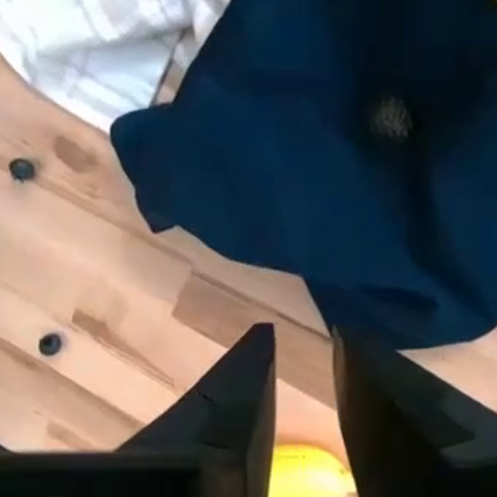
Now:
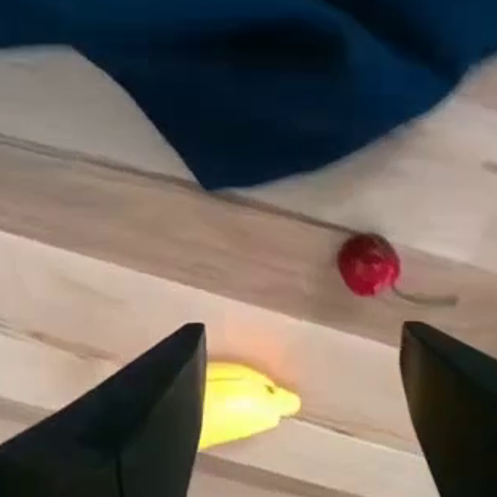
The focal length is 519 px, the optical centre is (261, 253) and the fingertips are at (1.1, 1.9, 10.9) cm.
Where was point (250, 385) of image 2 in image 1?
[330, 466]
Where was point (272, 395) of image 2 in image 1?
[342, 476]
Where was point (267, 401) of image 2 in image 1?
[339, 480]
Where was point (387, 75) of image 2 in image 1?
[458, 317]
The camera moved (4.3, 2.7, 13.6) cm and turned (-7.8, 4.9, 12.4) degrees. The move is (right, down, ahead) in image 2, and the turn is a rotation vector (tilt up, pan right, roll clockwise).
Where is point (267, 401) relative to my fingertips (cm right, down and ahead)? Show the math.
Match in image 1: (339, 480)
Lens distortion: small
With the camera's turn undone = (339, 480) rotated by (7.8, -4.9, -12.4) degrees = (329, 383)
Shift in x = 329 - 267 = 62 px
Pixels from centre = 329 - 261 = 68 px
Depth = (focal length × move right - pixels from centre × move ahead) / shift = (519 × 4.3 - 68 × 13.6) / 62 = (2231.7 - 924.8) / 62 = 1306.9 / 62 = 21.1 cm
Right of the camera = (x - centre x) × depth / focal length = (267 - 261) × 21.1 / 519 = 0.2 cm
Down from the camera = (y - centre y) × depth / focal length = (401 - 253) × 21.1 / 519 = 6.0 cm
From the fingertips = (right, down, depth) - fingertips = (0.2, 6.0, 21.1) - (1.1, 1.9, 10.9) = (-0.9, 4.1, 10.2) cm
Between the fingers? no
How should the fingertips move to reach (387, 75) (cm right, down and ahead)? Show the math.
Match in image 1: (458, 317)
Lens distortion: small
With the camera's turn undone = (458, 317) rotated by (7.8, -4.9, -12.4) degrees = (410, 208)
Shift in y = 208 - 75 = 133 px
Pixels from centre = 208 - 253 = -45 px
Depth = (focal length × move down - pixels from centre × move ahead) / shift = (519 × 2.7 - (-45) × 13.6) / 133 = (1401.3 - (-612)) / 133 = 2013.3 / 133 = 15.1 cm
Right of the camera = (x - centre x) × depth / focal length = (387 - 261) × 15.1 / 519 = 3.7 cm
Down from the camera = (y - centre y) × depth / focal length = (75 - 253) × 15.1 / 519 = -5.2 cm
From the fingertips = (right, down, depth) - fingertips = (3.7, -5.2, 15.1) - (1.1, 1.9, 10.9) = (2.6, -7.1, 4.2) cm
Between the fingers? no
